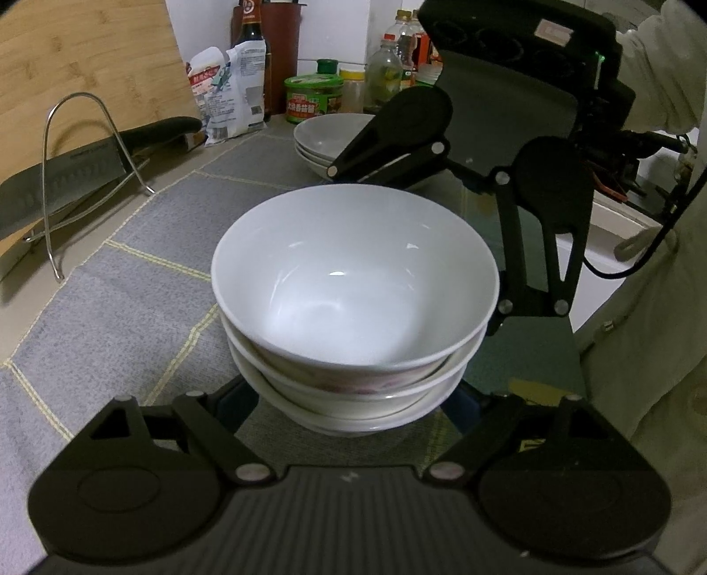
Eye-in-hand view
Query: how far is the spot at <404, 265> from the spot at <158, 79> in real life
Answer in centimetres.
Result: 38 cm
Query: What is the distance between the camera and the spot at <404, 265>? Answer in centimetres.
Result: 16 cm
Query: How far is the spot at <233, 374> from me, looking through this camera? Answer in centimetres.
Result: 18 cm
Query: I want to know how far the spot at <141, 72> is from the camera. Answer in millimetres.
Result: 258 mm
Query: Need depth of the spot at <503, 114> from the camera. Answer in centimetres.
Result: 14 cm
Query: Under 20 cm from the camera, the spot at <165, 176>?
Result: nope
